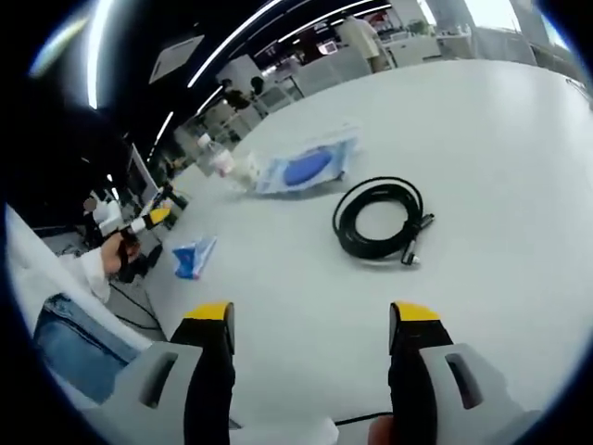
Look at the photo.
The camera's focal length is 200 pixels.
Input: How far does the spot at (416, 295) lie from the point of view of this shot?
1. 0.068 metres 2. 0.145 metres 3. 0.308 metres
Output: 2
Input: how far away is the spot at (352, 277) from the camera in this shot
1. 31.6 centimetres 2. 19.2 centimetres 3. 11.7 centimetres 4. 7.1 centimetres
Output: 2
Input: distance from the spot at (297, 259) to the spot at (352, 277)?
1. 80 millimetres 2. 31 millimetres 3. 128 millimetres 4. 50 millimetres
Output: 1
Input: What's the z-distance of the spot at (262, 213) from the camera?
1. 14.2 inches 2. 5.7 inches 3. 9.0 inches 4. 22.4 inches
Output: 1
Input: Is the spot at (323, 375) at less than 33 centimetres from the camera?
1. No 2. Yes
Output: 2
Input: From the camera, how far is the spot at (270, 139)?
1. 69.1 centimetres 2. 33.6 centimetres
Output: 1
